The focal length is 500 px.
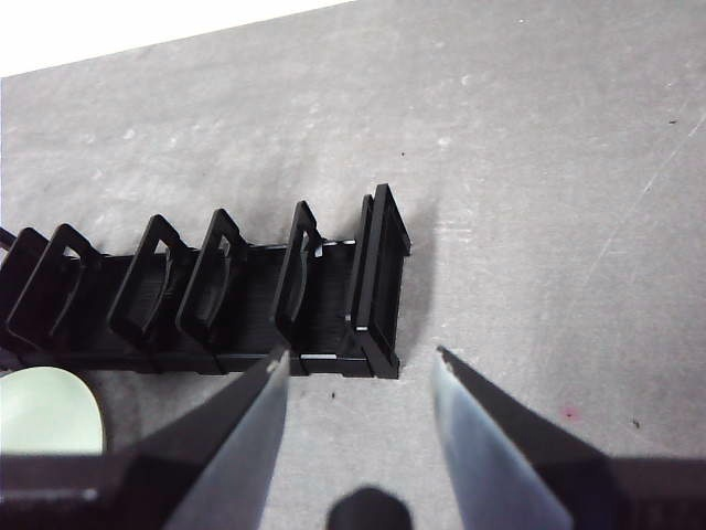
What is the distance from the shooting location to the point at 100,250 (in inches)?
20.90

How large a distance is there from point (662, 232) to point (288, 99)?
0.409 meters

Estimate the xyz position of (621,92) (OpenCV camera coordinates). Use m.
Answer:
(0.228, -0.150, 0.439)

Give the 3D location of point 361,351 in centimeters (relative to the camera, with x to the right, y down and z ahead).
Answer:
(0.0, 6.2, 35.0)

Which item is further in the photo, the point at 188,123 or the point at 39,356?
the point at 188,123

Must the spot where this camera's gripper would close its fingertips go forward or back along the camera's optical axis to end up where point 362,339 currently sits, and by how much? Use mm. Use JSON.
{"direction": "forward", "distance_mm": 186}

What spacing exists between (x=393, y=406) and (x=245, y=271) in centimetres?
17.8

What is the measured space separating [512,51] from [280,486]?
457 millimetres

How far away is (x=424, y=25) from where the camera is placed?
58.0 cm

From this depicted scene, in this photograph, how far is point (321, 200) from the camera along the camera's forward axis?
1.568ft

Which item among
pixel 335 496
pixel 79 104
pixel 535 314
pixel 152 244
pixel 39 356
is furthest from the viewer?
pixel 79 104

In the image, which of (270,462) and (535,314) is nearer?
(270,462)

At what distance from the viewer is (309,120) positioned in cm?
54.8

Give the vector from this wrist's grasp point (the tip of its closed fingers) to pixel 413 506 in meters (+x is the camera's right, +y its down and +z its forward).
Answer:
(0.031, 0.121, 0.187)

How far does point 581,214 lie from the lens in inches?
15.13

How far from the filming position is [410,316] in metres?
0.382

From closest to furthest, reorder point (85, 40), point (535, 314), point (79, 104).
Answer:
point (535, 314) < point (79, 104) < point (85, 40)

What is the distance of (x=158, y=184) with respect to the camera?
0.564 meters

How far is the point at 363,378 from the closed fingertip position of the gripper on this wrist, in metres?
0.249

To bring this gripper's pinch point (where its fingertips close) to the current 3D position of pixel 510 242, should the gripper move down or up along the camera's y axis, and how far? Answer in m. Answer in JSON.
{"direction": "up", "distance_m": 0.046}

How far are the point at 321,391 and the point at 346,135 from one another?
0.893 ft

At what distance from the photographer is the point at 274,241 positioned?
1.532 ft

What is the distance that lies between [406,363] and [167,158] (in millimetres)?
397

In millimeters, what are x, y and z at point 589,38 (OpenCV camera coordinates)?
(222, -220, 488)

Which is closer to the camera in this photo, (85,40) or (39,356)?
(39,356)

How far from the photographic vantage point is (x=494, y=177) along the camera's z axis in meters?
0.430

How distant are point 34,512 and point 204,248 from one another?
1.098 ft
